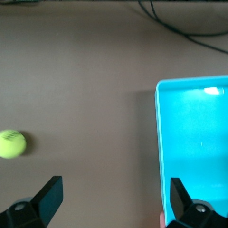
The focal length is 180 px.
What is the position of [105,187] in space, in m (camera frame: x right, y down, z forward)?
(-0.023, 0.192, 0.483)

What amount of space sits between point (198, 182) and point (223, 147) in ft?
0.363

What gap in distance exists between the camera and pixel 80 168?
487 mm

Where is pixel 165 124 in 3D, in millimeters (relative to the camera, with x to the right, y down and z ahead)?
(133, 26, 465)

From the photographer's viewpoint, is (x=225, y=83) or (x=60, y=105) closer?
(x=225, y=83)

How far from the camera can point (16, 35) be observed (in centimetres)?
48.8

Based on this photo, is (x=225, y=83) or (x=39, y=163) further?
(x=39, y=163)

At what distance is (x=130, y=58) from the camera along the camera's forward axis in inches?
18.34

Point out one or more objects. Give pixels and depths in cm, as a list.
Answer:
- ball [9, 144]: 45.0 cm

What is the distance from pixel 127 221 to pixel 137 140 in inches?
8.52

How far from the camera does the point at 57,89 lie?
484mm

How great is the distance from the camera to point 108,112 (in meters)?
0.475

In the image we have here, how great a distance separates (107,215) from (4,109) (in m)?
0.385

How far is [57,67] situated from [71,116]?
12.9cm

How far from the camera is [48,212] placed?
12.8 cm

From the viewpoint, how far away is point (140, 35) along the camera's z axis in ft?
1.515

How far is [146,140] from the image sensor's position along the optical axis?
469mm

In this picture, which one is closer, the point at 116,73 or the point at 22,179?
the point at 116,73
